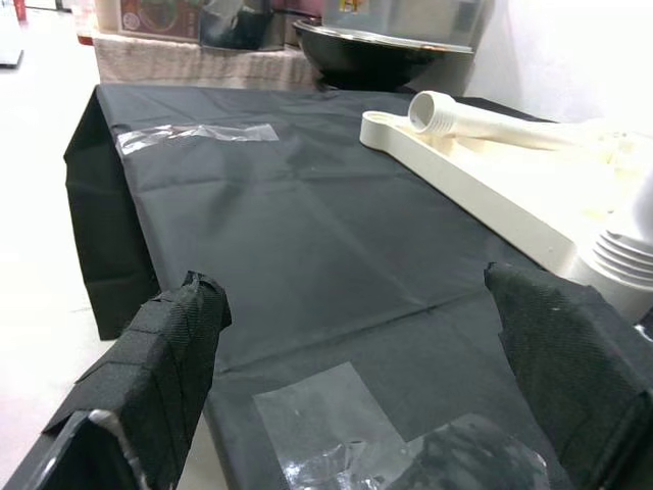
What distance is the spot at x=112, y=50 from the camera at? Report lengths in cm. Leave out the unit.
91.0

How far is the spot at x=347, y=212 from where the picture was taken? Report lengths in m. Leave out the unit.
0.348

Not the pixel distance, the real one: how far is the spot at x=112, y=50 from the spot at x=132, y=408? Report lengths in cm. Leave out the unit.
106.3

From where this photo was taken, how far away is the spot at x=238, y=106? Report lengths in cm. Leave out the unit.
55.5

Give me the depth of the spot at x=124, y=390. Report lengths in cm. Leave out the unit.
6.1

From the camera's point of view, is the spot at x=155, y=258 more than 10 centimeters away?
Yes

